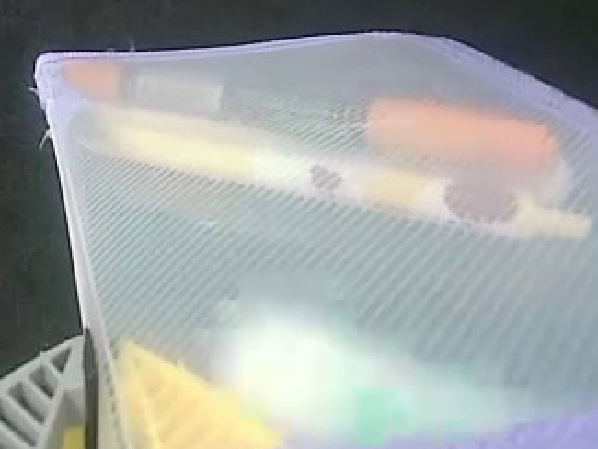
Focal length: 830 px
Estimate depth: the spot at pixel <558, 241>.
227 millimetres.
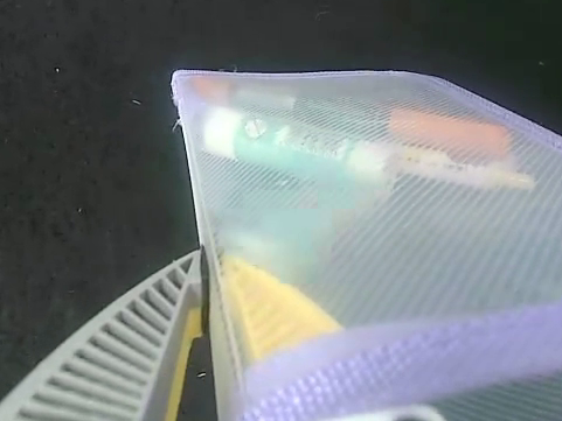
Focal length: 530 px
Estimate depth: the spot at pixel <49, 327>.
261 millimetres.
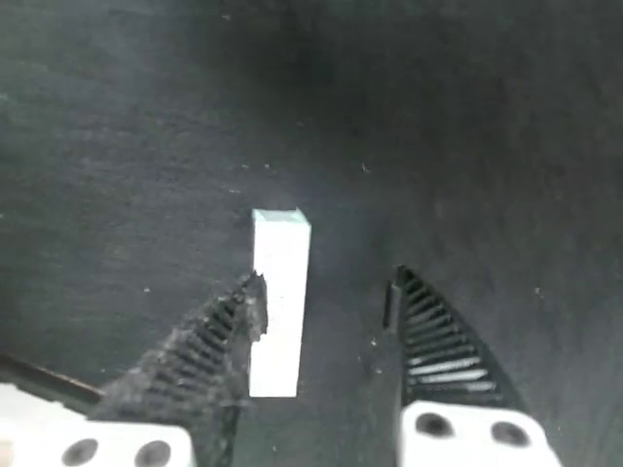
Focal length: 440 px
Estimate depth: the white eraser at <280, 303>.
131 millimetres.
